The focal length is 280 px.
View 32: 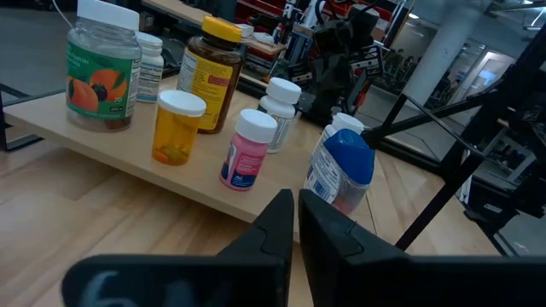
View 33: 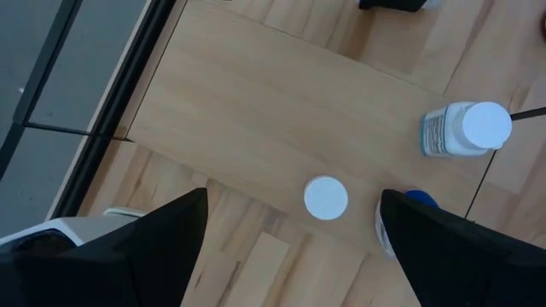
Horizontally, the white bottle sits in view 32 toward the left.
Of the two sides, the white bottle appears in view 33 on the right.
